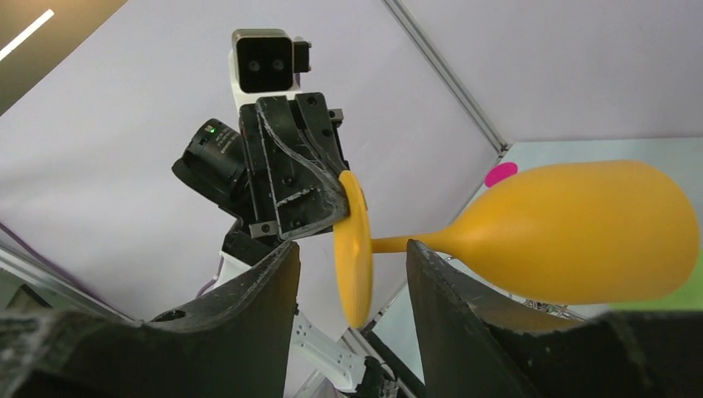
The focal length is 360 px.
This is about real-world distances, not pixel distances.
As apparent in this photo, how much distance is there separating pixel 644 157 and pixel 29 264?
1279 millimetres

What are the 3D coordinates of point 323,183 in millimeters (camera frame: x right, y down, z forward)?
(-16, -9, 192)

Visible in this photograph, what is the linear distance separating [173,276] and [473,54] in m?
0.925

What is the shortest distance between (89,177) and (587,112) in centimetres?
111.6

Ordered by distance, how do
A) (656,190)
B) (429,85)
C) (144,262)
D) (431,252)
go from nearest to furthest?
1. (431,252)
2. (656,190)
3. (144,262)
4. (429,85)

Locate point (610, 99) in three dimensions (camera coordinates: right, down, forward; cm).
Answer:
(54.1, -21.4, 74.4)

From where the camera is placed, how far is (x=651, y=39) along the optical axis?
1.975 ft

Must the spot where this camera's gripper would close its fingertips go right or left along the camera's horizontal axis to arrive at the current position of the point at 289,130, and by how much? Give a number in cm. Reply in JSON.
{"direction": "left", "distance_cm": 4.2}

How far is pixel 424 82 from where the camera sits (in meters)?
1.026

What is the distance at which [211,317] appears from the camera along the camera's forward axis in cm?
6.7

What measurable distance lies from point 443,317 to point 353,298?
0.089 metres

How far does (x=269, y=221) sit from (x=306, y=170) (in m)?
0.053

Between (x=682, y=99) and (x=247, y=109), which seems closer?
(x=247, y=109)

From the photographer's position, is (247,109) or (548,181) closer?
(548,181)

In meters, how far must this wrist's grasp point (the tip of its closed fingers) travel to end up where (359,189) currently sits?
0.033

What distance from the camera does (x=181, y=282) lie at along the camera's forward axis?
0.855 metres

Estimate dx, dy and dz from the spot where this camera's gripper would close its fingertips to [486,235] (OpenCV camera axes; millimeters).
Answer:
(64, 0, 22)

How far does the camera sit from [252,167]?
247 mm

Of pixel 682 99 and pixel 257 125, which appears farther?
pixel 682 99

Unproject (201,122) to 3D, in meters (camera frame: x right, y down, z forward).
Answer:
(-0.354, -0.181, 0.819)

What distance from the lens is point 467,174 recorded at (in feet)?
3.708

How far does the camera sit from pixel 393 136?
1014 millimetres

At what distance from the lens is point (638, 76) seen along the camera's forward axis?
0.666 m

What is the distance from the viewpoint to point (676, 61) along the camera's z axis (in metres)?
0.605

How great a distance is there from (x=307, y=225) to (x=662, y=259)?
0.178m

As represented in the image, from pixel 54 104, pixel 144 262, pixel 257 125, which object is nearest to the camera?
pixel 257 125

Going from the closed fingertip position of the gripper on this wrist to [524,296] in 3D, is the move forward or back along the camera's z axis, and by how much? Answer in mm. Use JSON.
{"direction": "forward", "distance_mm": 22}
